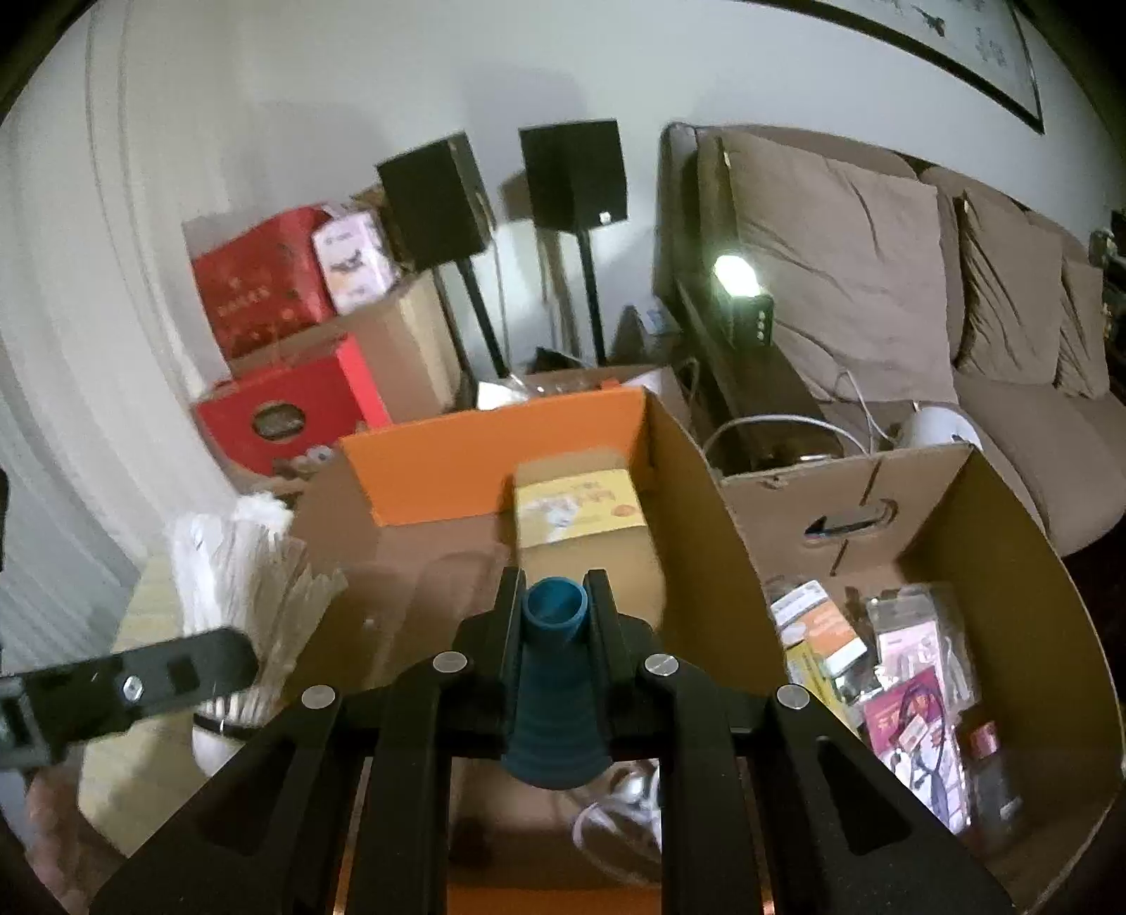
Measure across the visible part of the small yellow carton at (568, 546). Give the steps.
True size ≈ 7.5 cm
Edges: (518, 554), (651, 535)
Apparent size = √((651 − 518)² + (554 − 535)²) = 134 px
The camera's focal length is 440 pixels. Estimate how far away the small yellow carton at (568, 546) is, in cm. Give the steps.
Distance from the camera = focal length × true size / apparent size = 440 × 7.5 / 134 = 24.6 cm
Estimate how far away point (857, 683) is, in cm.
21.7
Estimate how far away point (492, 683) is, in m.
0.074
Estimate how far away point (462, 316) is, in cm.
96.2
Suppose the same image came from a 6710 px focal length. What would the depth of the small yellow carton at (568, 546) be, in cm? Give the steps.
Distance from the camera = focal length × true size / apparent size = 6710 × 7.5 / 134 = 375.6 cm
